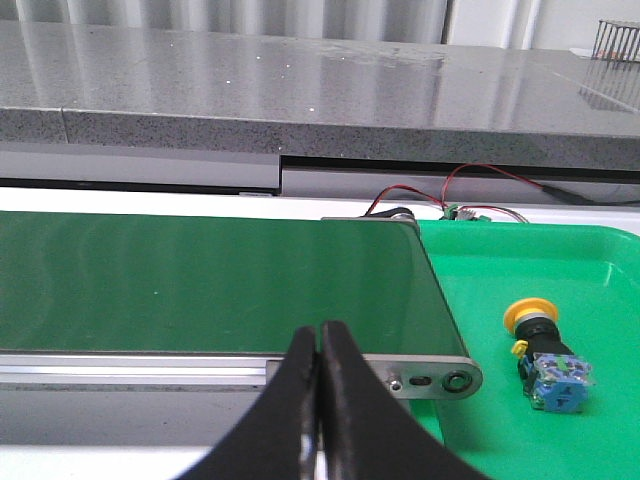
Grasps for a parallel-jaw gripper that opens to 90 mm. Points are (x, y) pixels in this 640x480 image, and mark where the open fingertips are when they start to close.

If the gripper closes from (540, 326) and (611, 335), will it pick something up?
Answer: No

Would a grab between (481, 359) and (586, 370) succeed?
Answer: Yes

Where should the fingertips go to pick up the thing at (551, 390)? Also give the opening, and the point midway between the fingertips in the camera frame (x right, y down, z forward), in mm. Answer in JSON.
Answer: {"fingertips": [[481, 365], [596, 376]], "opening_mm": 76, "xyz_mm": [150, 96, 336]}

